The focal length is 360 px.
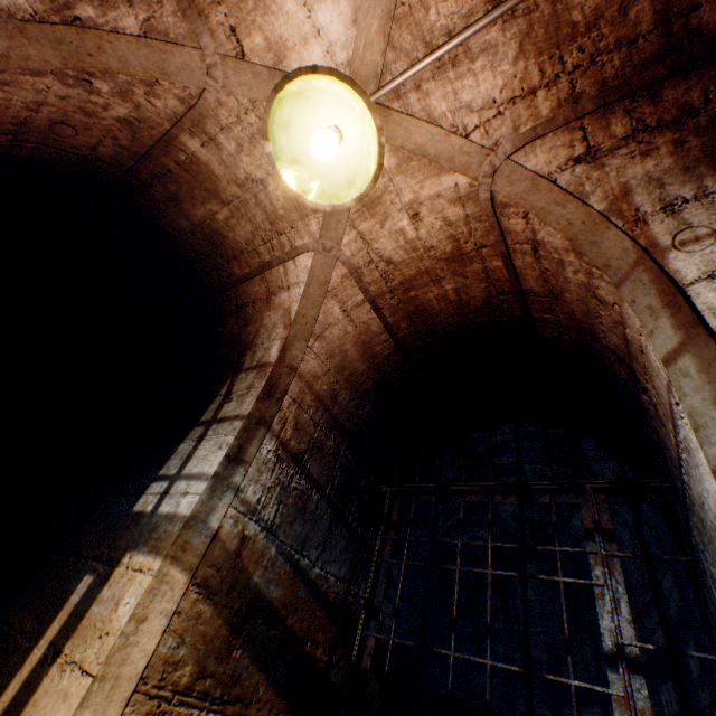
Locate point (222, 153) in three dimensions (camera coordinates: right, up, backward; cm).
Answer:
(-76, 114, -201)

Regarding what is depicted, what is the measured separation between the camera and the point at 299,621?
6.10 ft

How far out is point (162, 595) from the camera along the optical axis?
4.61ft

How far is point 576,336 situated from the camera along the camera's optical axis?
1.90 metres

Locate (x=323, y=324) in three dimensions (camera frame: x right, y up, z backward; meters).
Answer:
(-0.22, 0.21, -2.28)

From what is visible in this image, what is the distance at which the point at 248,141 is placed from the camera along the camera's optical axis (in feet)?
6.32

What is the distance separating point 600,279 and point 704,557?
1.04m

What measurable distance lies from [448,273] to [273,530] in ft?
5.74

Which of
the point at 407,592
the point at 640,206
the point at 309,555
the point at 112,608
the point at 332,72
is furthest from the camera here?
the point at 407,592

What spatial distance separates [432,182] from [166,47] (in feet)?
4.33

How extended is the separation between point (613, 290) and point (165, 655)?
2190 millimetres

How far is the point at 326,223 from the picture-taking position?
2070 millimetres

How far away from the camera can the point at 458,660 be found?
471cm

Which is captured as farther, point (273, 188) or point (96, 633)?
point (273, 188)

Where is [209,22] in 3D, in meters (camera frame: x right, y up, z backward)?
(-0.64, 1.45, -1.55)

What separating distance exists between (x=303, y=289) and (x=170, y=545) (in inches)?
58.5

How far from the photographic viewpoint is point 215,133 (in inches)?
74.9

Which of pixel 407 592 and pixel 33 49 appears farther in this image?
pixel 407 592

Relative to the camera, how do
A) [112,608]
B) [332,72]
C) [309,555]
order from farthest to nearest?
[309,555] → [112,608] → [332,72]

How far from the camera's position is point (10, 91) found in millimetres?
1453

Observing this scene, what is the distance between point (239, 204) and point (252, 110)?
0.56 m

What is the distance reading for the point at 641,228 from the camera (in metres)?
1.28
